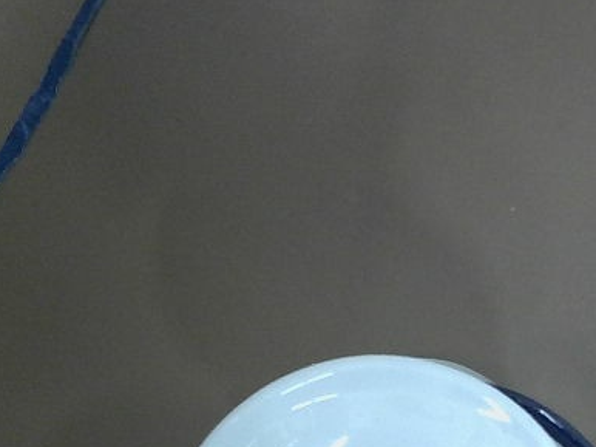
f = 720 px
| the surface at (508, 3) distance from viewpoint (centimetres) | 30.0 |
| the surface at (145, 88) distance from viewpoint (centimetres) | 31.3 |
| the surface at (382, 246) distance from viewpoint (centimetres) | 29.9 |
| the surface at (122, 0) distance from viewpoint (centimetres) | 31.7 |
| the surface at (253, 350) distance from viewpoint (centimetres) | 30.1 |
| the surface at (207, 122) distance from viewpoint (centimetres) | 30.9 |
